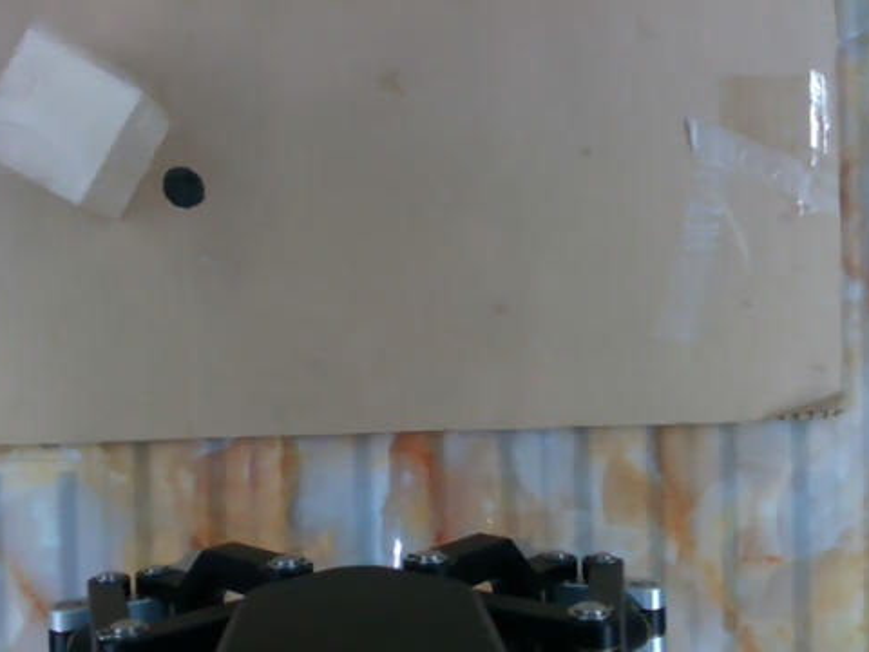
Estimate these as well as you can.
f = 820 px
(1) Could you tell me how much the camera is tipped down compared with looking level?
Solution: Around 84°
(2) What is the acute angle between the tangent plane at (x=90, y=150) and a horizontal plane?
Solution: Around 3°
